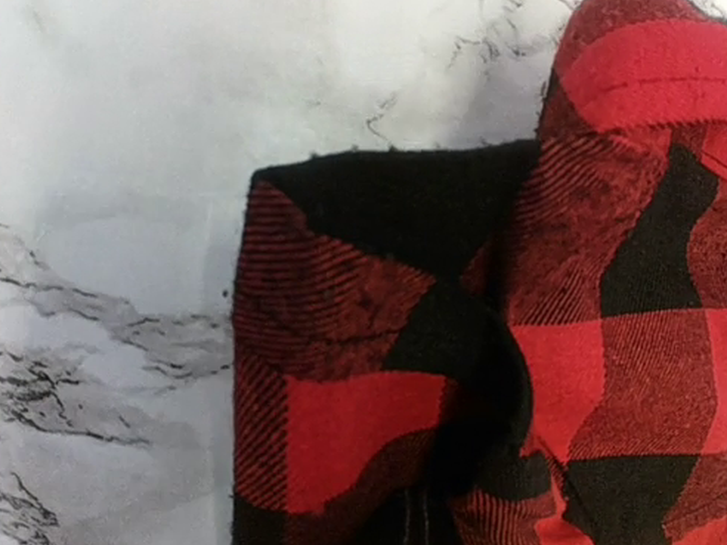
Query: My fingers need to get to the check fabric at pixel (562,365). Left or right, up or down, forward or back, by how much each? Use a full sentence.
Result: In gripper coordinates, the offset from the fingertips to the check fabric at pixel (562,365) is 3.2 cm right, 2.2 cm up and 2.2 cm forward.
